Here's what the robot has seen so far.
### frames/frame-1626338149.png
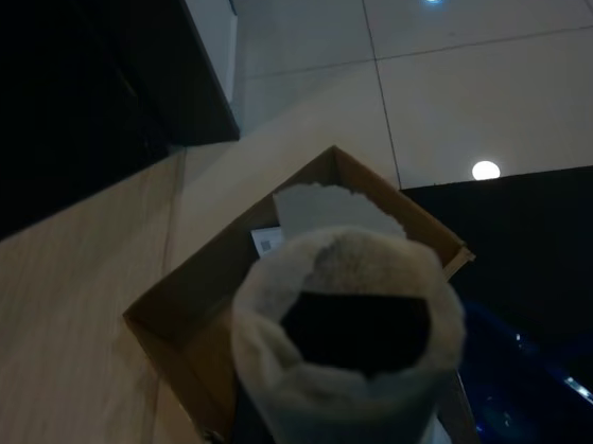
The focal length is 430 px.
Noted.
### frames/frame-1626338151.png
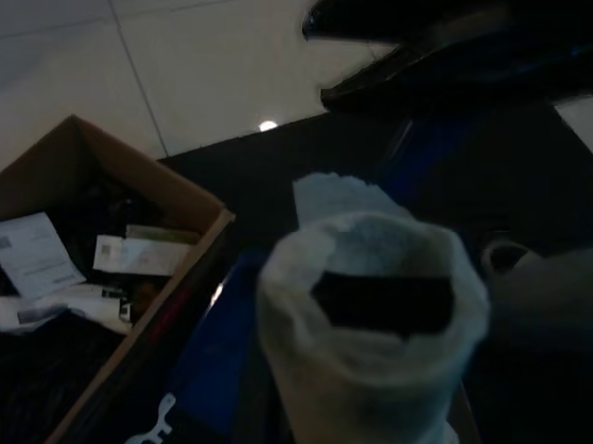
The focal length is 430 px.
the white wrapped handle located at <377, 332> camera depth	7.6 cm
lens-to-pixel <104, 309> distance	53.6 cm
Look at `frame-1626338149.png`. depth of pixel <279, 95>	95.7 cm
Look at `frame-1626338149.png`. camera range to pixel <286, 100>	94.8 cm
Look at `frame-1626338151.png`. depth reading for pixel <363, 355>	7.3 cm
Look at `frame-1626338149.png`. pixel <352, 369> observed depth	8.9 cm
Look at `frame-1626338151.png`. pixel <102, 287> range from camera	56.3 cm
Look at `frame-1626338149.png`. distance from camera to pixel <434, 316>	7.8 cm
